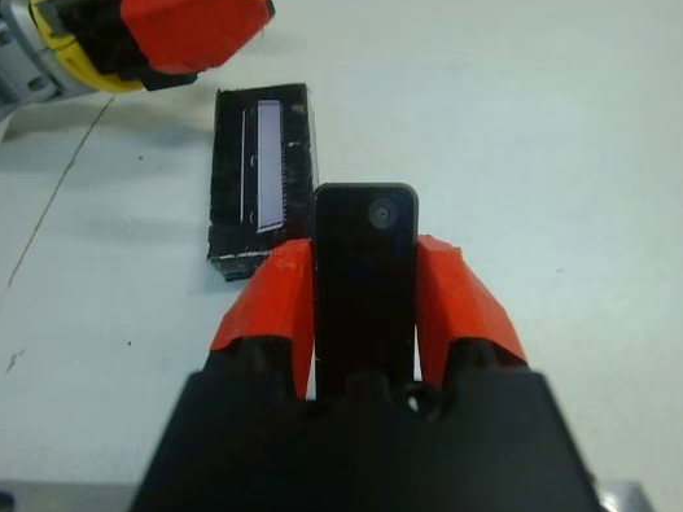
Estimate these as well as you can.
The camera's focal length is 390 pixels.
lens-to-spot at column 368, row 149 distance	24.5 centimetres.
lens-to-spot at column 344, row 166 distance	24.0 centimetres.
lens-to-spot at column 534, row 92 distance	26.1 centimetres.
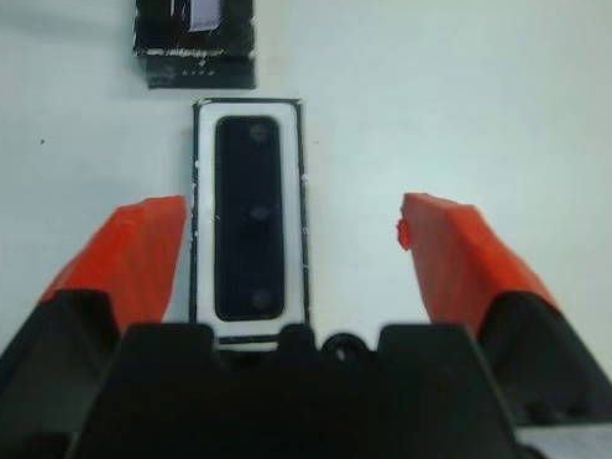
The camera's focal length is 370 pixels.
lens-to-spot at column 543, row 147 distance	21.5 centimetres.
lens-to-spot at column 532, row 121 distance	21.8 centimetres.
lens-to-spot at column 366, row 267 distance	18.1 centimetres.
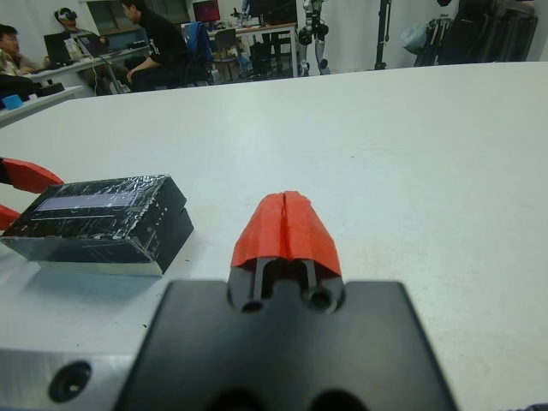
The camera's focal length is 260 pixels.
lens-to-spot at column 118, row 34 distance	302.4 centimetres.
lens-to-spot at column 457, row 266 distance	14.6 centimetres.
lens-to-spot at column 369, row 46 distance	288.5 centimetres.
